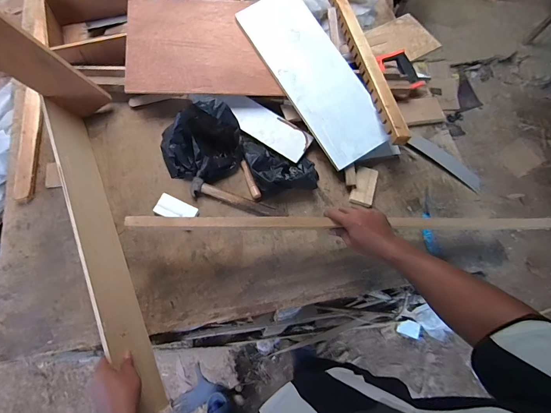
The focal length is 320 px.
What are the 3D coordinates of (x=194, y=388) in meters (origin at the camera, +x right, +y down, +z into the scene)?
(-0.366, 0.814, 1.381)

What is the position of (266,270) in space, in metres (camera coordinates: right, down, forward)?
(-0.023, 0.152, 0.751)

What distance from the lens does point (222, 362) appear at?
1361mm

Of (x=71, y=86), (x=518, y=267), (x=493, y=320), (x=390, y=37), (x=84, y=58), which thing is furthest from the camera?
(x=518, y=267)

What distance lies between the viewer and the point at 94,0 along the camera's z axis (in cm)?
89.5

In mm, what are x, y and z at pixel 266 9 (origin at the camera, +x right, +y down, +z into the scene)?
(-28, -545, 873)

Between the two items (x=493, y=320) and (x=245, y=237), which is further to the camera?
(x=245, y=237)

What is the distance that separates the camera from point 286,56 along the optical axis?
0.841 meters

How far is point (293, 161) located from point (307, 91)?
188 millimetres

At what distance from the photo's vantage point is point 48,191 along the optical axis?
74.5cm

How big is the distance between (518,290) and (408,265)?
4.749 ft

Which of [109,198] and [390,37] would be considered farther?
[390,37]

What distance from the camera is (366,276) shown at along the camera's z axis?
2.563ft

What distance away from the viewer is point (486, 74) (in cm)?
208.9

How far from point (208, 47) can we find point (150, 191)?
419 mm

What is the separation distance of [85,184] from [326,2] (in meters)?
0.900

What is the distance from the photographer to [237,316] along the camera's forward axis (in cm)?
71.3

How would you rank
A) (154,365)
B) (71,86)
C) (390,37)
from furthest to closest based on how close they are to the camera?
(390,37)
(71,86)
(154,365)

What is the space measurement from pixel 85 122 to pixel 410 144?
0.904m

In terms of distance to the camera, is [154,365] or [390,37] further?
[390,37]

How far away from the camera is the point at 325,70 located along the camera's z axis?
0.853 meters

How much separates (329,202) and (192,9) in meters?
0.648

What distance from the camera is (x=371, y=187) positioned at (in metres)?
0.861
